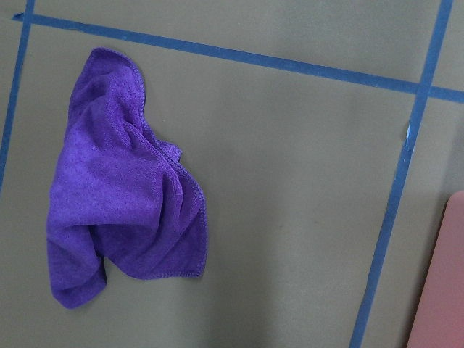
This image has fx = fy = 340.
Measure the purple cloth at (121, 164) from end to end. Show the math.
True size ≈ 22.5 cm
Edge pixels: (112, 51), (130, 276)
Apparent size = √((130 − 112)² + (276 − 51)²) = 226 px
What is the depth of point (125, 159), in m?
0.31
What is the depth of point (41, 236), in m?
0.36
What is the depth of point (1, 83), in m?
0.36
